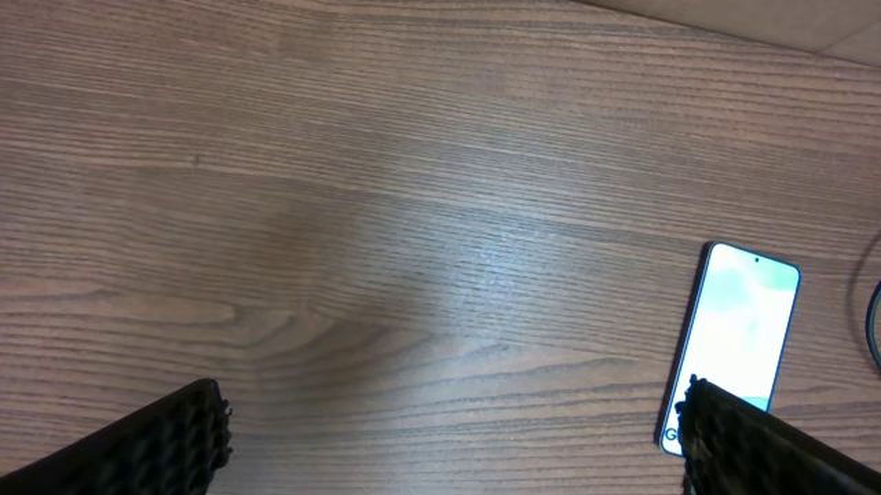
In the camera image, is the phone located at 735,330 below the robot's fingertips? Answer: No.
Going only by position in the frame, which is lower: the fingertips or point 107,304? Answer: The fingertips are lower in the frame.
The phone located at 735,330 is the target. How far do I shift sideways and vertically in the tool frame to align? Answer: It's 0.216 metres right and 0.125 metres down.
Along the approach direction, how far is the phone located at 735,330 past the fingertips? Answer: I'd say 0.195 metres.
